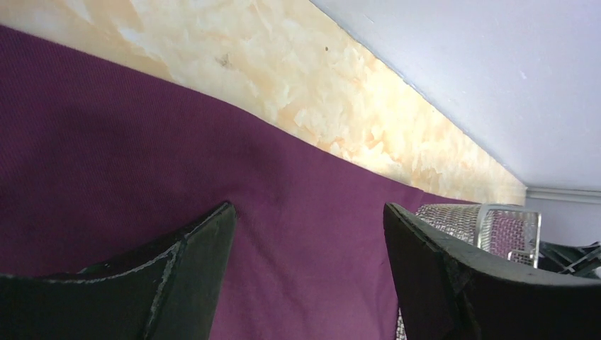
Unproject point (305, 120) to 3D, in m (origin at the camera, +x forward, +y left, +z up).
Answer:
(0.191, 0.000, 0.031)

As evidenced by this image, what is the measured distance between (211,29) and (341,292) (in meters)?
0.193

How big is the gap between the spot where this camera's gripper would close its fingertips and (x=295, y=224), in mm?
42

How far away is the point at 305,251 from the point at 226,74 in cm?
11.7

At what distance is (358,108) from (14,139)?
0.194 metres

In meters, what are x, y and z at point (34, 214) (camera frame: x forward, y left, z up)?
(0.099, 0.088, -0.015)

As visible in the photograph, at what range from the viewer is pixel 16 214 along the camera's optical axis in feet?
0.313

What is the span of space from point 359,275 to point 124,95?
8.05 inches

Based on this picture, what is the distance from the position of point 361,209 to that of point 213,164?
13.4cm

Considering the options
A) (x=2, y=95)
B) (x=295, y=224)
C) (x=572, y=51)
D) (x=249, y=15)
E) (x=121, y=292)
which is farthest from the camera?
(x=572, y=51)

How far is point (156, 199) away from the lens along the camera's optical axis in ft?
0.417

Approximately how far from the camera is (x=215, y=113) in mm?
142

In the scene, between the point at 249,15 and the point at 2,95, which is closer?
the point at 2,95

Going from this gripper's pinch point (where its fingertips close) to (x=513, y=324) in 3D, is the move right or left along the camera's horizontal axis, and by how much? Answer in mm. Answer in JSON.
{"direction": "right", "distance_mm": 40}

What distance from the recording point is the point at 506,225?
50.9 centimetres

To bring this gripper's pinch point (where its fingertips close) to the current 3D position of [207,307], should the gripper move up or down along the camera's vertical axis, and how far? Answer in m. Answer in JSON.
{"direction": "down", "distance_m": 0.034}

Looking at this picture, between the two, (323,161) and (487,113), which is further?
(487,113)

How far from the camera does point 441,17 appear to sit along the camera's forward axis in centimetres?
20.0

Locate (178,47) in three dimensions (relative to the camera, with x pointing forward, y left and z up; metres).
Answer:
(0.131, 0.055, 0.053)

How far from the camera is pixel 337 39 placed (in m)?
0.210

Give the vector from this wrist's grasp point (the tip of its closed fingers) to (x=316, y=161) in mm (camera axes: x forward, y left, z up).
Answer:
(48, -7, 25)

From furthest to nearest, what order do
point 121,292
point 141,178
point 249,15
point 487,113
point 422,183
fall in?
point 487,113 > point 422,183 > point 249,15 > point 141,178 > point 121,292

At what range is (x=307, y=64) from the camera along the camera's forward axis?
19.0 centimetres

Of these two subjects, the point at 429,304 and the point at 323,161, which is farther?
the point at 323,161

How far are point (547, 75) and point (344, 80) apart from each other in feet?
0.575

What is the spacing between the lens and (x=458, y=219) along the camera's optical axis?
27.1 cm

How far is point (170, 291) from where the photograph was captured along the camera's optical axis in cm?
8.6
